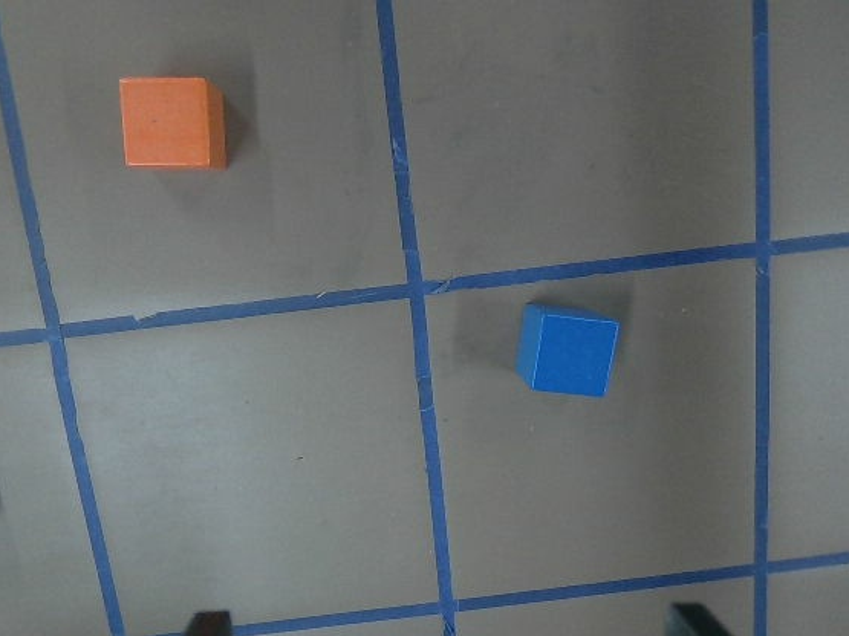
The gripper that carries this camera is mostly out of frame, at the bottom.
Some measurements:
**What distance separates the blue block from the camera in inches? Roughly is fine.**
18

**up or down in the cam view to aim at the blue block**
up

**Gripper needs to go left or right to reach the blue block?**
right

